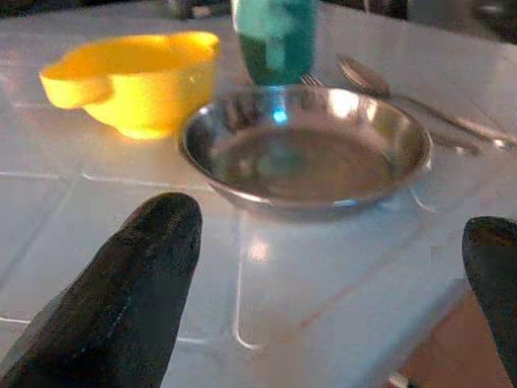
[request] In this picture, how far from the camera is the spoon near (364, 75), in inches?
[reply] 16.0 inches
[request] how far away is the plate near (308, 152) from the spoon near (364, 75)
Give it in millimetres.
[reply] 146 millimetres
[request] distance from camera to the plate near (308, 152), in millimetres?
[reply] 303 millimetres
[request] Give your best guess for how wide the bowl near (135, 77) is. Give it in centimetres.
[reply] 11.1 centimetres
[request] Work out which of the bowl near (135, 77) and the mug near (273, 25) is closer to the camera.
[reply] the bowl
